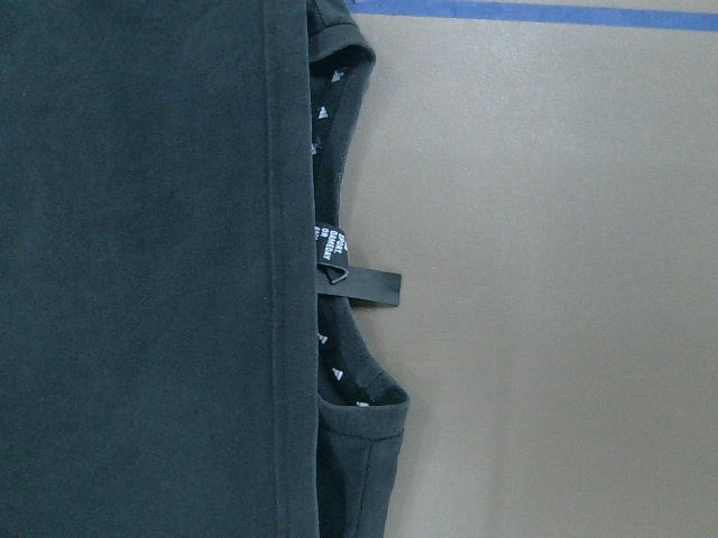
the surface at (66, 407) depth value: 9.8 in.
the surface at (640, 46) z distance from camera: 10.8 in.
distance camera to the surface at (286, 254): 9.9 in.
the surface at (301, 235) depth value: 9.9 in.
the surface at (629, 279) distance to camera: 10.3 in.
